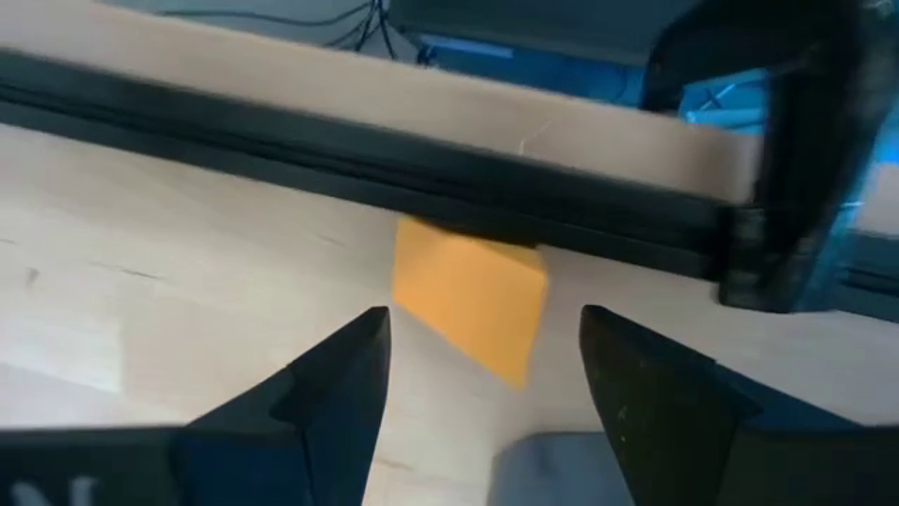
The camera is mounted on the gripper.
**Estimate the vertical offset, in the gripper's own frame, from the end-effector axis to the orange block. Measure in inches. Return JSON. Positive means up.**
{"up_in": 0.3}

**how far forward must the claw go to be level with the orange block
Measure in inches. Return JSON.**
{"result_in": 0.5}

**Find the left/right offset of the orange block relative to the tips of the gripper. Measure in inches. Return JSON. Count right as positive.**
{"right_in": -0.2}

